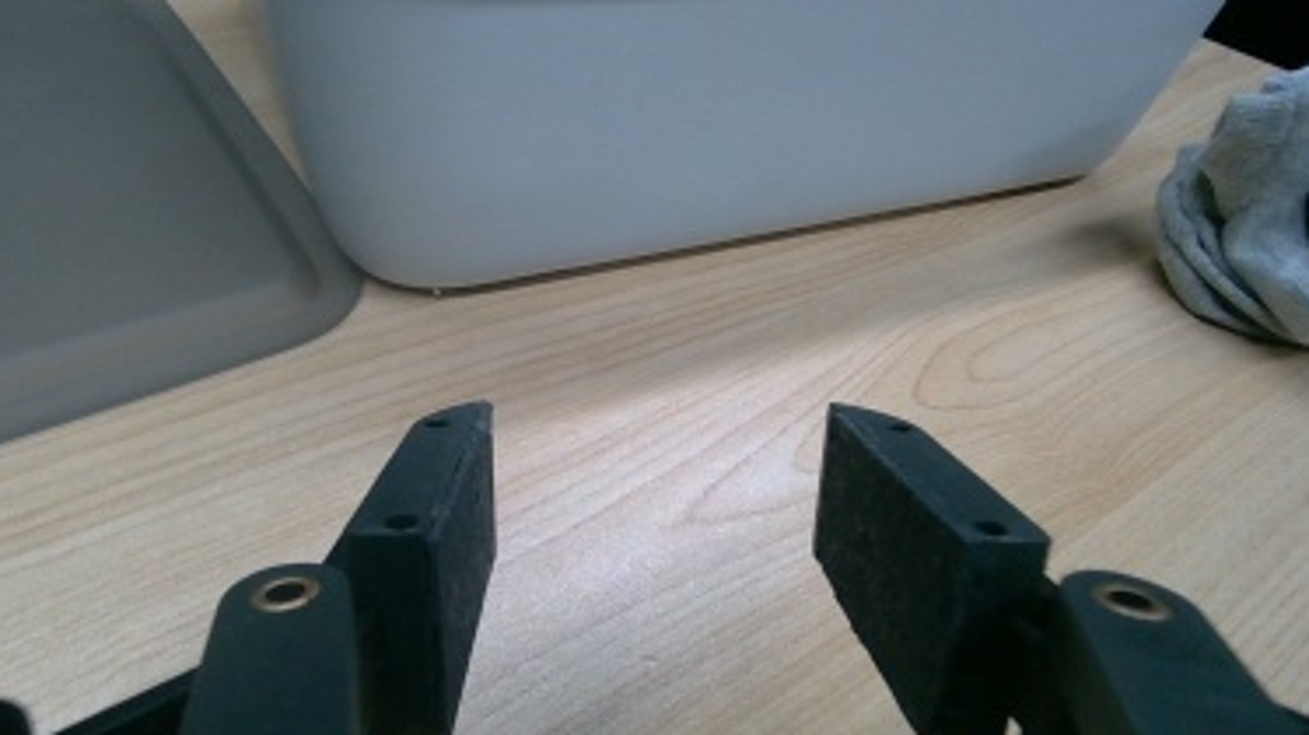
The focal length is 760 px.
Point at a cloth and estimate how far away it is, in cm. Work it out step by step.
Location: (1254, 211)
Opposite edges: (1240, 96), (1240, 334)
Size in pixels = 334 - 96 = 238 px
True size ~ 7.0 cm
Distance from the camera = focal length * true size / size in pixels = 760 * 7.0 / 238 = 22.4 cm
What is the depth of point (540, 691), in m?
0.132
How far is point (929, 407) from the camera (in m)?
0.193
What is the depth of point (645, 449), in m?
0.173
